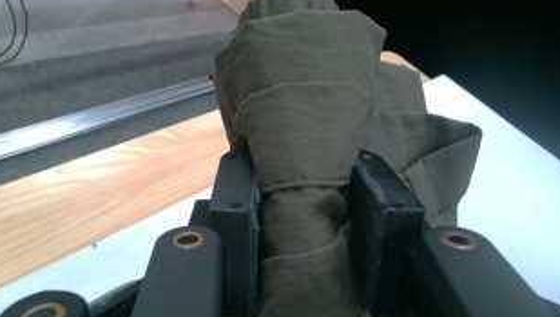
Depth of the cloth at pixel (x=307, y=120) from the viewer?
9 centimeters.
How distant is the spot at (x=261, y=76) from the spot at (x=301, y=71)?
Looks like 1 centimeter.
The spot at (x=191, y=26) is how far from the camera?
About 179 centimeters from the camera.
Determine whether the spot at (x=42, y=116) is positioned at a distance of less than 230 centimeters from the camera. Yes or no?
Yes.
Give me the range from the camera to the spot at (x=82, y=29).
Maybe 155 centimeters.
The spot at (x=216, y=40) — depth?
Somewhere near 177 centimeters.
